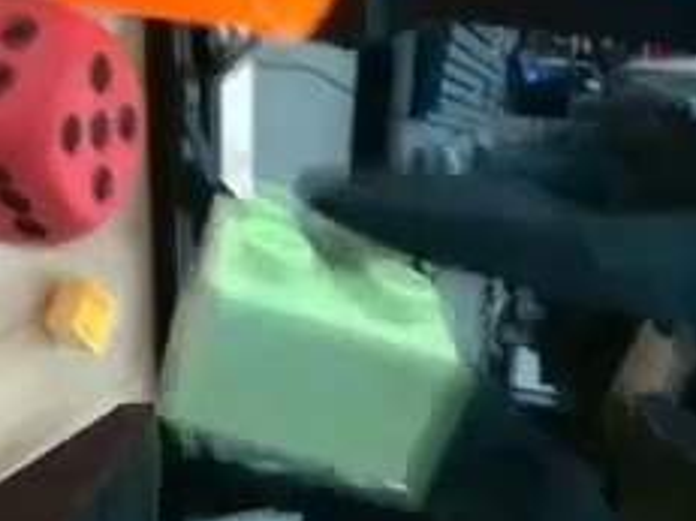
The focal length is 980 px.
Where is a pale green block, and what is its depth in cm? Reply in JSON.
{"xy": [317, 374], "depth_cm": 11.4}
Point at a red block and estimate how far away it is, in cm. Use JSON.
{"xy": [16, 97], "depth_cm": 37.1}
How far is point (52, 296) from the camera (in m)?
0.534
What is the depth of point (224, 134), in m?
0.711
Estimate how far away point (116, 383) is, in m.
0.618
